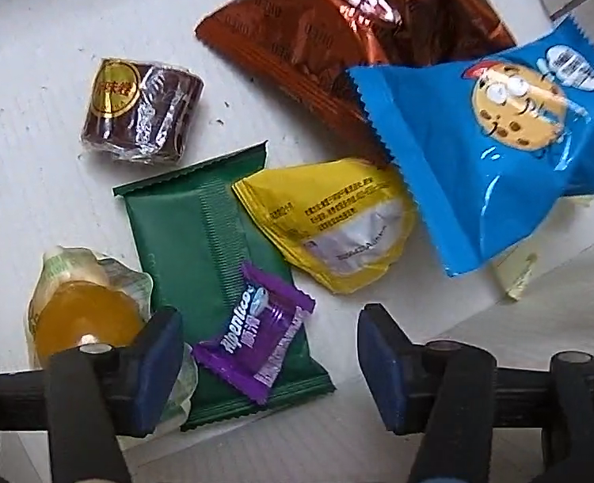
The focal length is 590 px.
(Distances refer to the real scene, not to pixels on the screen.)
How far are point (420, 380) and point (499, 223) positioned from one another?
5.3cm

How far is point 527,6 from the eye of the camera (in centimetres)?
24.2

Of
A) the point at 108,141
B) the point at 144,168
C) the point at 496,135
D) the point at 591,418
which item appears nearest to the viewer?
the point at 591,418

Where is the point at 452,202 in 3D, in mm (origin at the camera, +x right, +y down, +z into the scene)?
(39, -9, 146)

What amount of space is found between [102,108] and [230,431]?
11.8 cm

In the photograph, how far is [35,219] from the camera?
7.63 inches

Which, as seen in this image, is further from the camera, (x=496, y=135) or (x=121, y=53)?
(x=121, y=53)

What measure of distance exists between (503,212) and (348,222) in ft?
0.162

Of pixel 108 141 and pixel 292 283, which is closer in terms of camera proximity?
pixel 108 141

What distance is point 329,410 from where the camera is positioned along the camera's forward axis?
0.200 metres

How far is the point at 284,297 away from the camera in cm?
19.0

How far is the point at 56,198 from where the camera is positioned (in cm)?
19.6

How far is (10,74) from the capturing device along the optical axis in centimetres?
19.3

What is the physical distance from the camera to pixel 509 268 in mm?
218

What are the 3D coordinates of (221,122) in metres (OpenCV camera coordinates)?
(-0.027, -0.043, 0.210)

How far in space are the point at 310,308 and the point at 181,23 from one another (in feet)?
0.372

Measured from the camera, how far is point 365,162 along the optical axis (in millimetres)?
176

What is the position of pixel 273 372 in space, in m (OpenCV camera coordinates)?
(-0.007, 0.043, 0.190)

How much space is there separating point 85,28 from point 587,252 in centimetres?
22.5

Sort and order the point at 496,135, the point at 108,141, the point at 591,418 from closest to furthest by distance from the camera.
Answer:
the point at 591,418
the point at 496,135
the point at 108,141

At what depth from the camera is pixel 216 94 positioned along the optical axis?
0.688 ft

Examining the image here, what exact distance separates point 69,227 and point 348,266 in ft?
0.315

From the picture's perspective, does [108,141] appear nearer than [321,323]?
Yes
